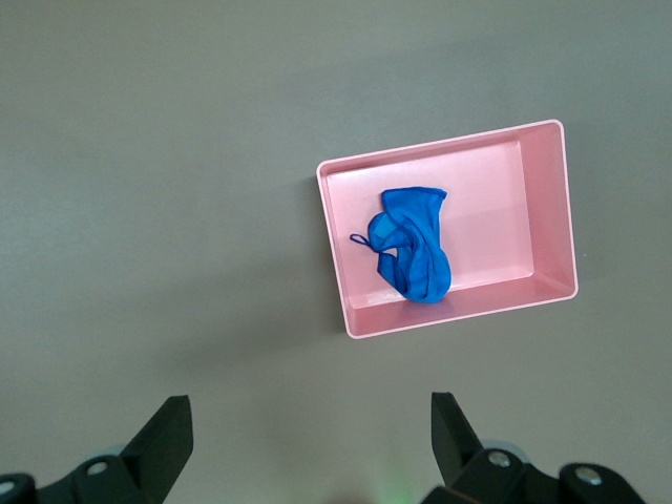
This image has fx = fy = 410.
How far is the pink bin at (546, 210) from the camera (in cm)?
56.8
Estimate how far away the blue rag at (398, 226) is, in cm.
61.5
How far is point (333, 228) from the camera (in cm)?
58.8
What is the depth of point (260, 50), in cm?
58.5
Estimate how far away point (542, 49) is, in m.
0.591
